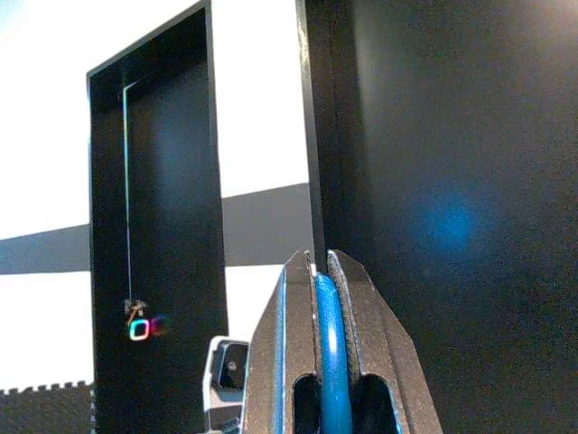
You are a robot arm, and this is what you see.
The estimated depth of point (465,191) from the camera is 82.0 cm.
Of point (339,99) and point (447,180), the shallower in depth is point (447,180).
The segment joining point (420,383) and point (362,57) has a length of 100.8 cm.
The range offset of point (362,57) beyond point (420,383) is 89.3 cm.
Measured from the camera, point (455,200) is 83.1 cm away.
The range from the camera to point (356,194) is 94.3 cm.
The estimated distance from point (465,191) to point (339,99) is 40.3 cm.
